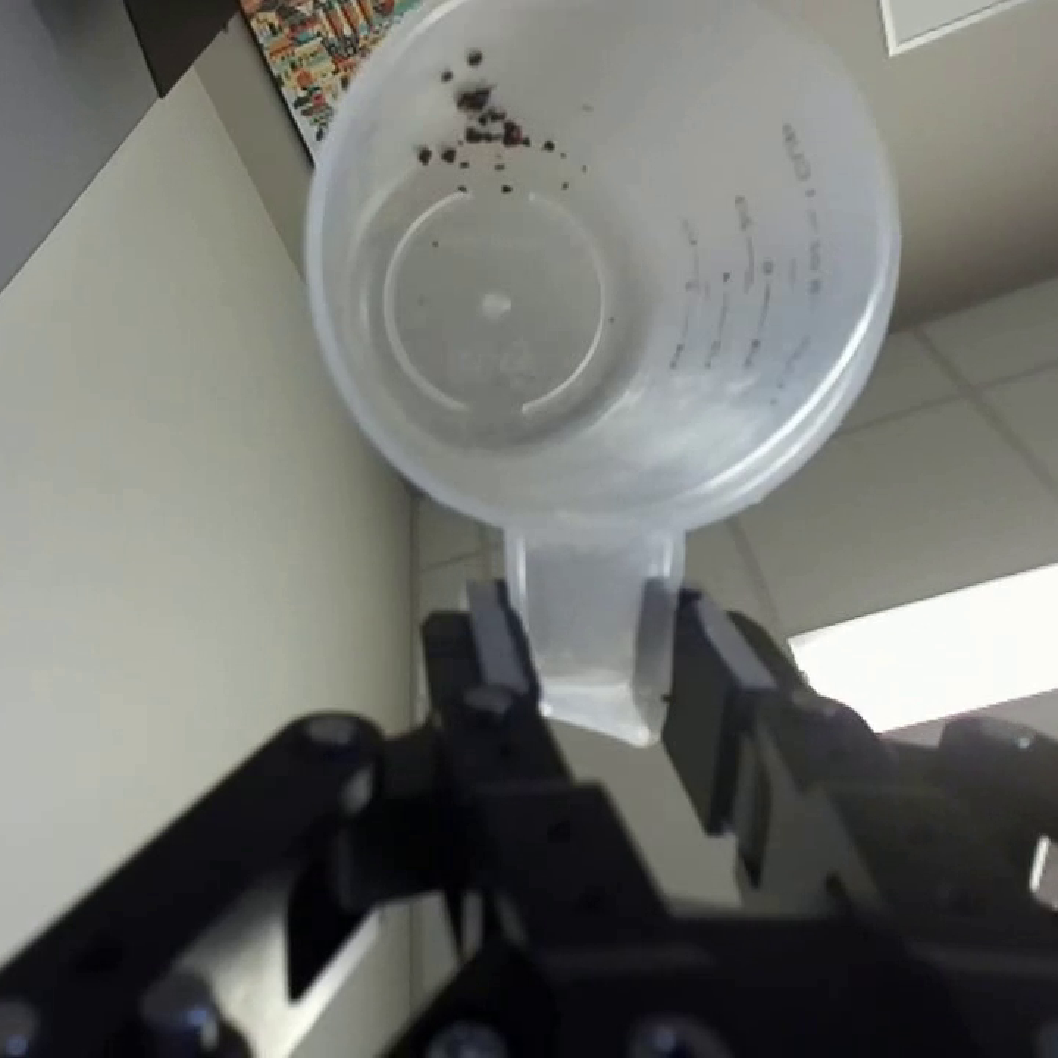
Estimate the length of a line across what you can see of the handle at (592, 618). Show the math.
Actual span ≈ 3.1 cm
Edge pixels: (592, 730), (593, 546)
Span in the image = sqrt((593 - 592)^2 + (730 - 546)^2) = 184 px
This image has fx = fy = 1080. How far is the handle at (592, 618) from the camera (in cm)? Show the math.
Distance from the camera = focal length * actual span / span in the image = 1080 * 3.1 / 184 = 18.2 cm
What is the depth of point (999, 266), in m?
3.35
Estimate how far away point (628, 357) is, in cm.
19.4
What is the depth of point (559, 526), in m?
0.17
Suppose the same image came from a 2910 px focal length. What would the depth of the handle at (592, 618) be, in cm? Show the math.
Distance from the camera = focal length * actual span / span in the image = 2910 * 3.1 / 184 = 49.0 cm
